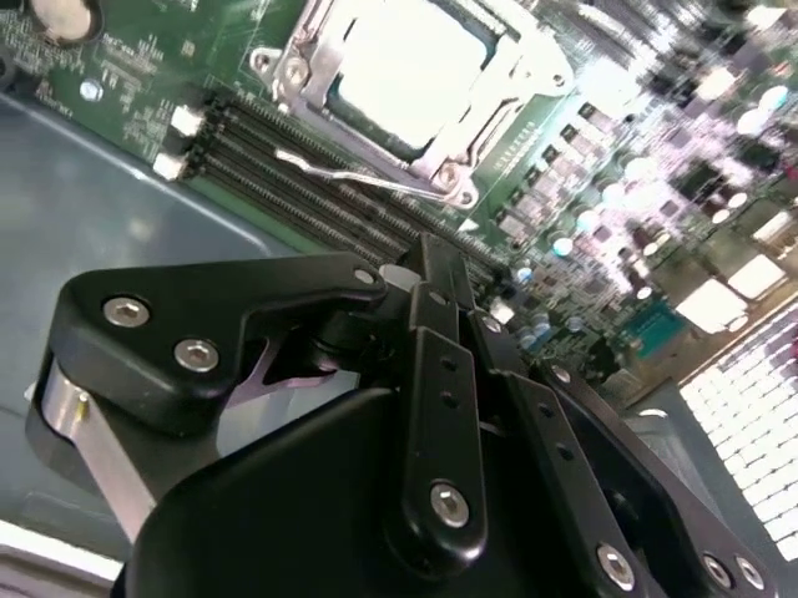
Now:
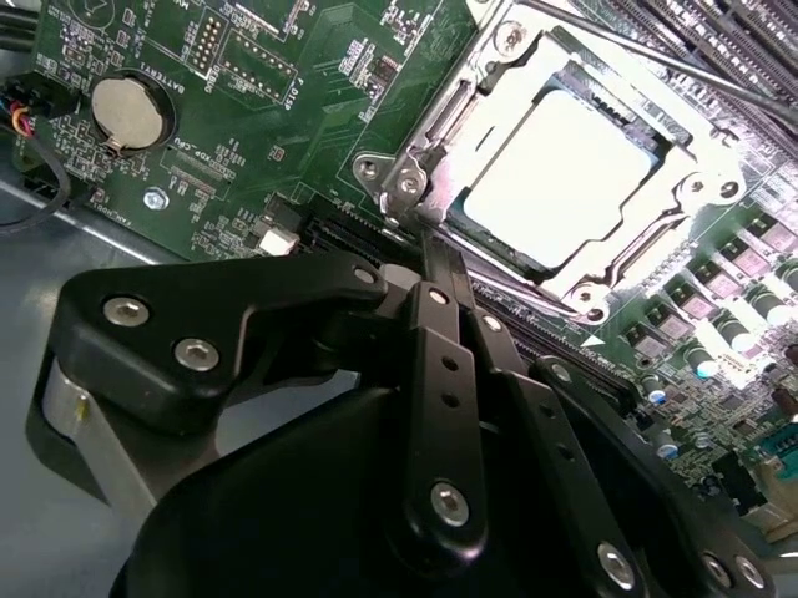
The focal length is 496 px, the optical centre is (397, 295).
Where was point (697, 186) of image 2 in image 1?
[528, 74]
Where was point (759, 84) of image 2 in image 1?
out of view
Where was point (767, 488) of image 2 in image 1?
[630, 366]
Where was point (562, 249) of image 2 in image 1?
[426, 132]
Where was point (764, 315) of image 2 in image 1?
[602, 194]
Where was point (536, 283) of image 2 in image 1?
[408, 164]
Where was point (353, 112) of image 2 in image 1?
[247, 11]
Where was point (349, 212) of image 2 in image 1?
[252, 102]
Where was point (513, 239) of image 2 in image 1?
[382, 121]
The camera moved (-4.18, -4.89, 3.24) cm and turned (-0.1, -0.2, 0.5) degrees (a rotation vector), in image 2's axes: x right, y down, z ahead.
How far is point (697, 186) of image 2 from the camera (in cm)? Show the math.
In image 1: (528, 74)
Lens distortion: small
Corrected for the turn = (528, 74) rotated by (0.1, 0.2, -0.5) degrees = (528, 72)
Disparity in x = 528 - 697 = -169 px
Pixels from centre = 528 - 397 = 131 px
Depth = (focal length * move right - pixels from centre * move ahead) / disparity = (496 * (-4.18) - 131 * 3.24) / (-169) = (-2073.28 - 424.44) / (-169) = -2497.72 / (-169) = 14.8 cm
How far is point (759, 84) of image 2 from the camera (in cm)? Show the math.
In image 1: out of view, so can't triangulate
Estimated depth ≈ 13.4 cm
